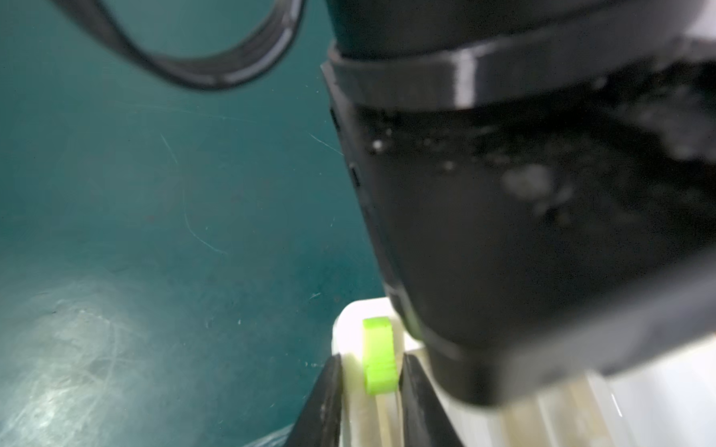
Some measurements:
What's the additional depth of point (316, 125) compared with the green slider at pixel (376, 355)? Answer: 159 millimetres, approximately.
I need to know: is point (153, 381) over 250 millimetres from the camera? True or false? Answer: false
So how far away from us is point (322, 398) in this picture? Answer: Close to 73 millimetres.
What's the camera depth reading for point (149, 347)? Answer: The depth is 154 millimetres.
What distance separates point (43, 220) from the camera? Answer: Somewhere near 170 millimetres.
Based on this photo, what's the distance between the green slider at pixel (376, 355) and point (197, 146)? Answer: Somewhere around 208 millimetres.
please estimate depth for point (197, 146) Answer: Approximately 216 millimetres.
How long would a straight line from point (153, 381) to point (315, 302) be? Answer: Close to 96 millimetres.
